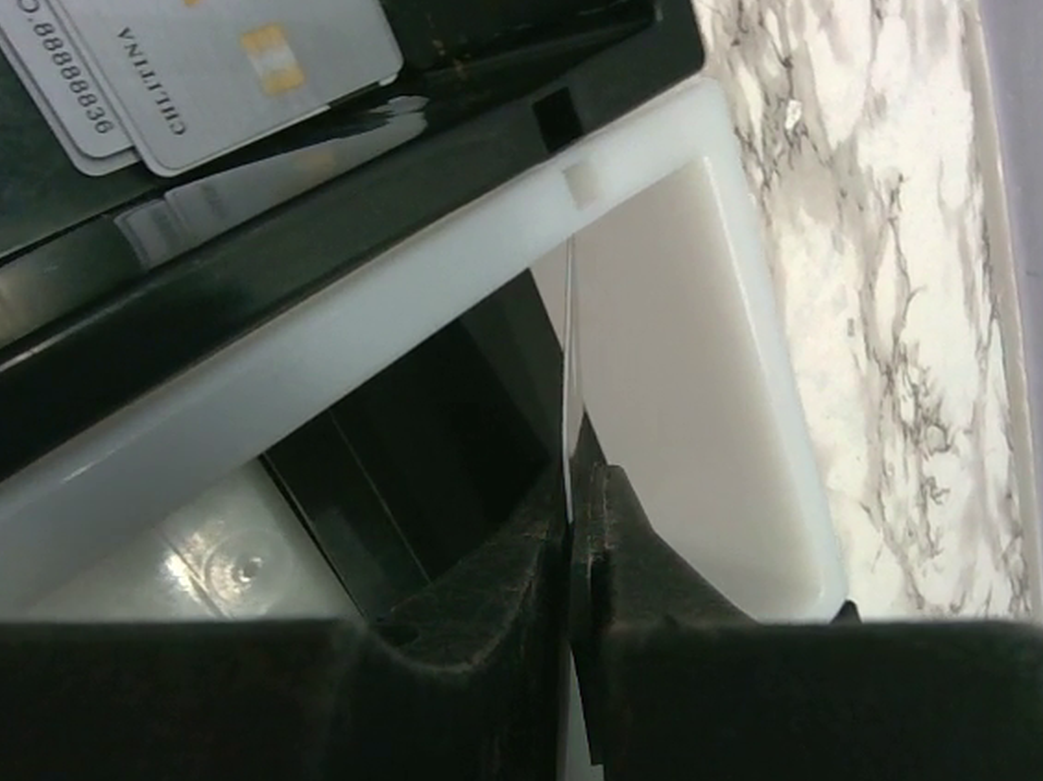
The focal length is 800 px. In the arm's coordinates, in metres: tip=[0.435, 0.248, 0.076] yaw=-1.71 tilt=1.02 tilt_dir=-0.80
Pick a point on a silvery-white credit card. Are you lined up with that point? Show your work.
Silvery-white credit card: pixel (229, 30)
Going straight down, the gripper lands at: (456, 443)
Error right in the picture ≈ -0.042 m
Error up in the picture ≈ 0.081 m
Picture right, in the arm's axes = (cos(yaw), sin(yaw)) = (cos(-1.71), sin(-1.71)) = (-0.139, -0.990)
Picture up, in the arm's axes = (-sin(yaw), cos(yaw)) = (0.990, -0.139)
Move = error right × picture right + error up × picture up = -0.042 × (-0.139, -0.990) + 0.081 × (0.990, -0.139) = (0.086, 0.030) m
New position = tip + move = (0.435, 0.248) + (0.086, 0.030) = (0.521, 0.278) m
Distance to move = √(0.086² + 0.030²) = 0.091 m
Lined up (within 0.02 m)? 0.091 ≥ 0.02, so no
